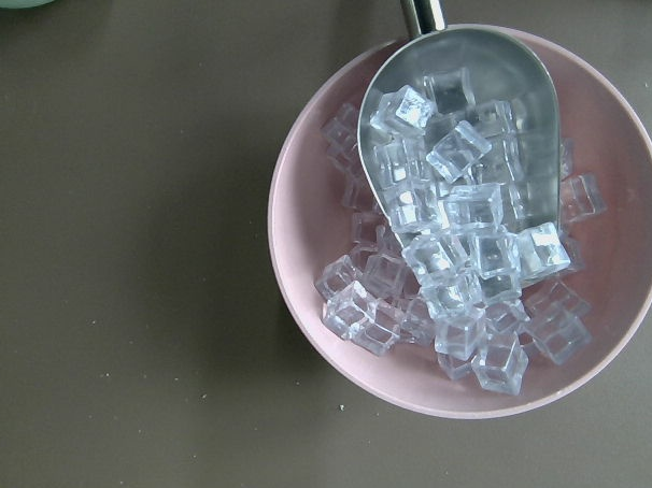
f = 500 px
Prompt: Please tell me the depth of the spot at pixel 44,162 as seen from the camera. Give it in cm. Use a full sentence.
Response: From the lens, the spot at pixel 44,162 is about 37.0 cm away.

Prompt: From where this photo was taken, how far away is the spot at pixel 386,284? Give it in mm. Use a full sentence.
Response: The spot at pixel 386,284 has a depth from the camera of 295 mm.

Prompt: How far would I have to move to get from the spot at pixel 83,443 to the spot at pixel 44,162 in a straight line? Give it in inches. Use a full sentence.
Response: The distance separating the spot at pixel 83,443 and the spot at pixel 44,162 is roughly 8.2 in.

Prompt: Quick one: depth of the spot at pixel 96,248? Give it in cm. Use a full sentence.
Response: The spot at pixel 96,248 appears at a camera distance of 36.6 cm.

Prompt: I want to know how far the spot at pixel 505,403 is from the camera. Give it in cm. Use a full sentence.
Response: Seen from the camera, the spot at pixel 505,403 lies at a depth of 25.1 cm.

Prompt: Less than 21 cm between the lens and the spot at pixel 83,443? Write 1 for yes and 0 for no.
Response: 0

